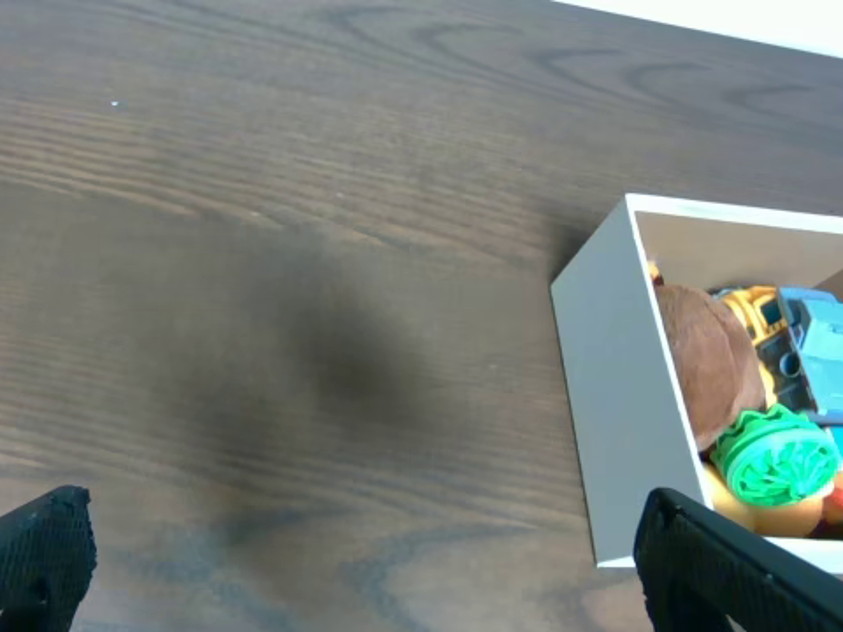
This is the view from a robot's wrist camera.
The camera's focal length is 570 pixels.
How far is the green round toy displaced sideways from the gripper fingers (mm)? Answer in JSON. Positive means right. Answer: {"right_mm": 206}
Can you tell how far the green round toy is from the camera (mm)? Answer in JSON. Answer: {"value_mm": 276}
